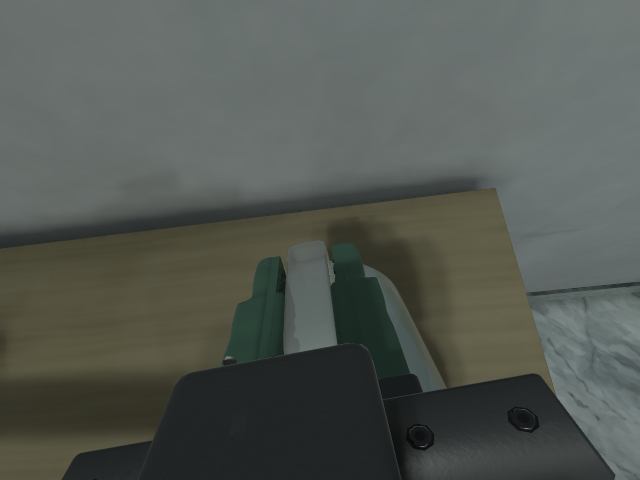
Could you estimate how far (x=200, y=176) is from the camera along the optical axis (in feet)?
1.004

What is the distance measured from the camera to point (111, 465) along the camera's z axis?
0.068 metres

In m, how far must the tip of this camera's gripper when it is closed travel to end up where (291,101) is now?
0.131

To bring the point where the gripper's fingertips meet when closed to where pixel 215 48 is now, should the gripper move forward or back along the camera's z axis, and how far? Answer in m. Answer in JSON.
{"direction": "forward", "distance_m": 0.033}

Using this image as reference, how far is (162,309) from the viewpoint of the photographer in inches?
13.00

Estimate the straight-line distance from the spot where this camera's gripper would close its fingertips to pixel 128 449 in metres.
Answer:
0.097

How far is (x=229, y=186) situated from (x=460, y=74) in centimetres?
20.8

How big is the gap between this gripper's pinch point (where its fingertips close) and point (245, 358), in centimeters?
6.3

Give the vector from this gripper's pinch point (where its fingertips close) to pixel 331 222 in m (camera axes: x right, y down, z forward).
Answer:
(0.015, -0.033, 0.184)

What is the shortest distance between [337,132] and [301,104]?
4.1 cm

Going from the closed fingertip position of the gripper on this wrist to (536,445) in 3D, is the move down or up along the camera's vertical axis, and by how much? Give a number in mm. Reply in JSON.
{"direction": "down", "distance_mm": 17}

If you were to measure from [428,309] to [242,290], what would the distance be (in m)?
0.168

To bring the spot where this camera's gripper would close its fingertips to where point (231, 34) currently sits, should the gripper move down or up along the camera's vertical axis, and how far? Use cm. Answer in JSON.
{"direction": "up", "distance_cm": 12.3}

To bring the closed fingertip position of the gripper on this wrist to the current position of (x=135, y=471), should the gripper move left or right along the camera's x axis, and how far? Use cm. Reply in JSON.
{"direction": "left", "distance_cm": 3.1}

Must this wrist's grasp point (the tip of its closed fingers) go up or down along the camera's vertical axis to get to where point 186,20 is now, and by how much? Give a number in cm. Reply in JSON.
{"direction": "up", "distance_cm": 12.5}

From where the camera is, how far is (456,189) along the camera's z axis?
1.205 ft

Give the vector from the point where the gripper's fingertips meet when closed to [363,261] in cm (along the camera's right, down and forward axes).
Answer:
(4.3, 0.3, 16.7)

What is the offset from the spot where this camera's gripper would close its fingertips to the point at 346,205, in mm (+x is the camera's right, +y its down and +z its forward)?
(32, -54, 224)

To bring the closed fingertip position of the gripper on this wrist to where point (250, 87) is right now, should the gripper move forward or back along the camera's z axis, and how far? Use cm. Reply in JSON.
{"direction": "forward", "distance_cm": 6.0}

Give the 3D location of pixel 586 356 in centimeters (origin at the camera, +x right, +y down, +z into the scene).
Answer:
(77.3, 33.8, 102.2)
